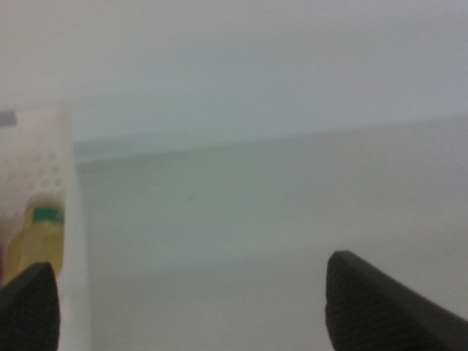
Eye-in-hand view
What distance lies between the yellow tea bottle @ 38,243 and the tips of the gripper?
32 centimeters

